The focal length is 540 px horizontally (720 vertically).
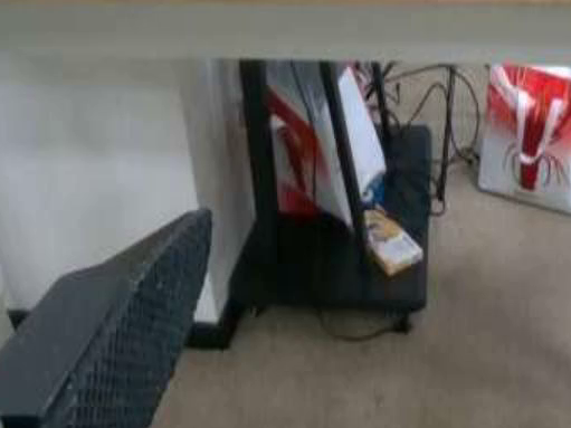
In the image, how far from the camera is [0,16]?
0.208 metres

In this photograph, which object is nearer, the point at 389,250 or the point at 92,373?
the point at 92,373

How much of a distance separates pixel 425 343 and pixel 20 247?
0.809 m

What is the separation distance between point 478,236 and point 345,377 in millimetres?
497

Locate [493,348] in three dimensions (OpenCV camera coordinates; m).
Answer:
(0.421, 0.207, 1.051)

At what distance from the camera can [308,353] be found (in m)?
1.111

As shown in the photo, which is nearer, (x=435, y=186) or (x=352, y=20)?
(x=352, y=20)

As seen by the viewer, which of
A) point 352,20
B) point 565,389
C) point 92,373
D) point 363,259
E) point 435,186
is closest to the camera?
point 92,373

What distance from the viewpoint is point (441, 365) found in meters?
1.037

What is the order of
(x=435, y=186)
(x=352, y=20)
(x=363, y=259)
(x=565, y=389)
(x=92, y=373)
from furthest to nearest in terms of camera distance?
(x=435, y=186) > (x=363, y=259) > (x=565, y=389) > (x=352, y=20) > (x=92, y=373)

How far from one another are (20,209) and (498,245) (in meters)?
1.034

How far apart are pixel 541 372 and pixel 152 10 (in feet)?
3.297

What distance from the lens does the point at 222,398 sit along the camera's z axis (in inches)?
41.76

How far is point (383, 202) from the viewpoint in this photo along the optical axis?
129.2 cm

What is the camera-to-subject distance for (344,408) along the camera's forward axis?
1.000 m

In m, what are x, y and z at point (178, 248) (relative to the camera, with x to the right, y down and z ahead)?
(-0.018, 0.005, 0.101)

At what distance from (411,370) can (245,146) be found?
1.701 ft

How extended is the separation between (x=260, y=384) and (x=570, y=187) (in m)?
0.872

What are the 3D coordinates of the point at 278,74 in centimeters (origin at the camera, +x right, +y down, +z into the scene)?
(-0.9, -21.4, 113.8)

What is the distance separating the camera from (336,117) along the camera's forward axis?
1.037 meters

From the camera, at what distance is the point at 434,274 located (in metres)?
1.241

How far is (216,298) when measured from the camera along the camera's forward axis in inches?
44.22
